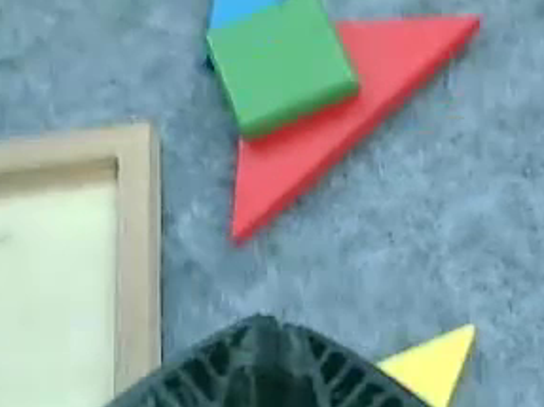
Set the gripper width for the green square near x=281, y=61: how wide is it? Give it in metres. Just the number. 0.034
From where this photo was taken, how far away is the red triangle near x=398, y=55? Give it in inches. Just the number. 9.4
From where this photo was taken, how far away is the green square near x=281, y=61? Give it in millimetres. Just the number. 234
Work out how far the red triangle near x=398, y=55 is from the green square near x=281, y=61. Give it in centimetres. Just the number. 3.3
